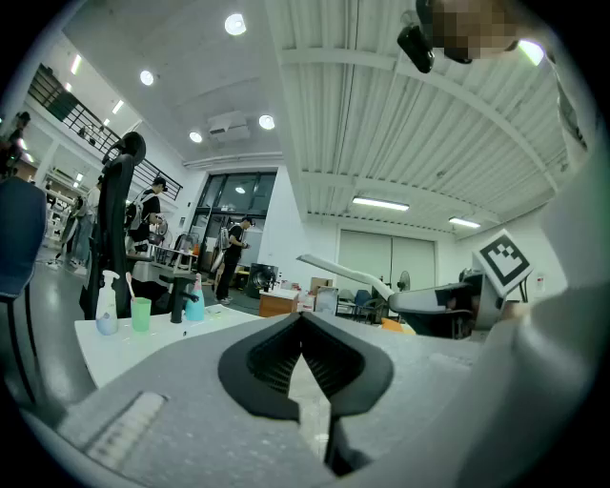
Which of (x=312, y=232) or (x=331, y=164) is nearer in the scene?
(x=331, y=164)

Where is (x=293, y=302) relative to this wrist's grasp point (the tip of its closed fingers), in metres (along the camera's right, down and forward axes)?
(-0.109, 0.647, 1.481)

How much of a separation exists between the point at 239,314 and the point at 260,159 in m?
5.63

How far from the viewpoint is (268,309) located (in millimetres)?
1554

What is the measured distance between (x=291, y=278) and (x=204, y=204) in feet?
15.34

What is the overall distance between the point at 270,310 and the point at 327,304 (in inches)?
85.44

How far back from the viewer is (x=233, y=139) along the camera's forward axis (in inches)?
172.73

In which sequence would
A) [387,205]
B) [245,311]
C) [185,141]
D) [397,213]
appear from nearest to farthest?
[245,311] → [387,205] → [397,213] → [185,141]

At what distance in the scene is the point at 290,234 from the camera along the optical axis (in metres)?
4.34

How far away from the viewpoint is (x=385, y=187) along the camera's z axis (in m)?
2.41

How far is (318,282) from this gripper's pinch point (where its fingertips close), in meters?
3.94

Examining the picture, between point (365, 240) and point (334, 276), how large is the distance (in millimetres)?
1513

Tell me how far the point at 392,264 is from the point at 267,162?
5.62 meters

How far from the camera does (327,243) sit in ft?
13.77

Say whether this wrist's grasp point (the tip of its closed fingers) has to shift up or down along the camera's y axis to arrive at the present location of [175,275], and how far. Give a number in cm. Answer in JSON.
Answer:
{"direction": "down", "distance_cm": 7.9}

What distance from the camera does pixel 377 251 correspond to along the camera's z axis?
163.92 inches

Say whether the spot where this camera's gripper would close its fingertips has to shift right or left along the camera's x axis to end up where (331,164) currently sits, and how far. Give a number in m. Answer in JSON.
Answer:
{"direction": "right", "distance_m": 0.501}

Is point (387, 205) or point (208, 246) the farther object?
point (208, 246)

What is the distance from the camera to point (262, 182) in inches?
204.76

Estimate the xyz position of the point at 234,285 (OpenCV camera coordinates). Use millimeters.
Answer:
(-1929, 1251, 3853)

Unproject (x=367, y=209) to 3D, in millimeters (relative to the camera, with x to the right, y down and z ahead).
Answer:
(1763, -890, 3627)

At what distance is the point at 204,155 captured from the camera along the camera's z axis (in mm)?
4900

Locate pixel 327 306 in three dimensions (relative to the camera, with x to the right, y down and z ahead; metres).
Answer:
(0.625, 1.575, 3.323)

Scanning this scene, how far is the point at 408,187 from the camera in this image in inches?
93.69

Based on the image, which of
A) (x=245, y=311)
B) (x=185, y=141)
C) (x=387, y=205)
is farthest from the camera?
(x=185, y=141)

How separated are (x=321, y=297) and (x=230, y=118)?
613.0cm

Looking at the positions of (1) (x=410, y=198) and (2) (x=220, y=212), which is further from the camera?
(2) (x=220, y=212)
